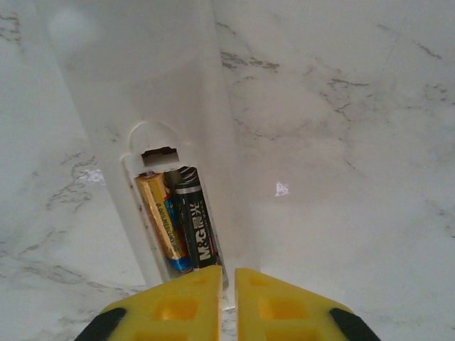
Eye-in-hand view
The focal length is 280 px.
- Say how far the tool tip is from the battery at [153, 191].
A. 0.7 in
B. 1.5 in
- B
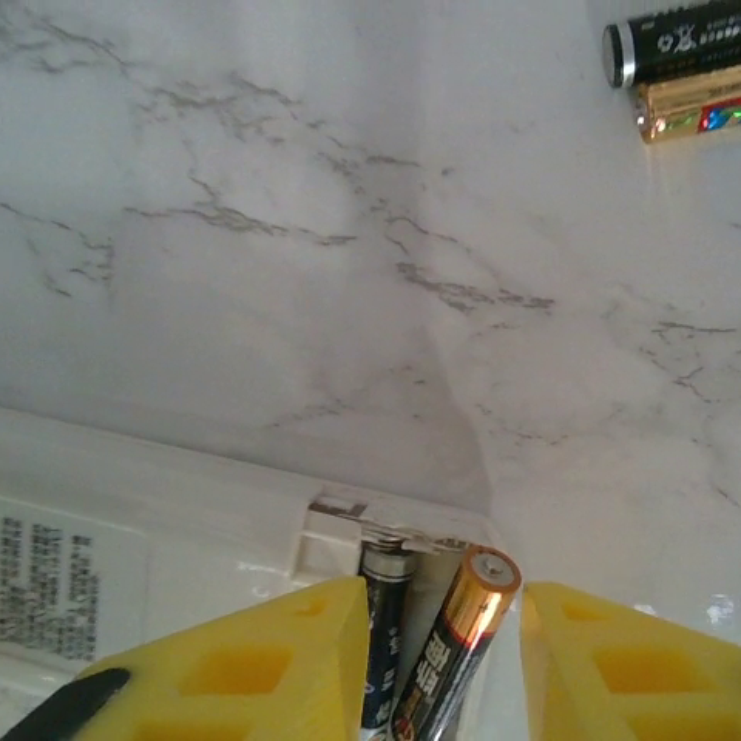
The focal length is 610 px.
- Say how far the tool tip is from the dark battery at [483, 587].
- 0.3 in.
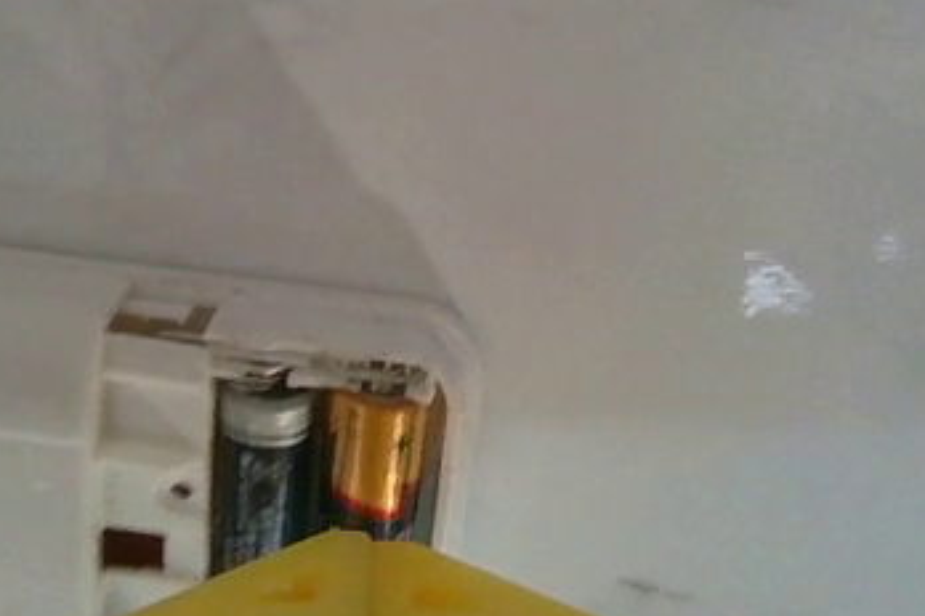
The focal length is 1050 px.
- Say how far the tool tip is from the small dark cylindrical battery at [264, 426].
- 0.7 in.
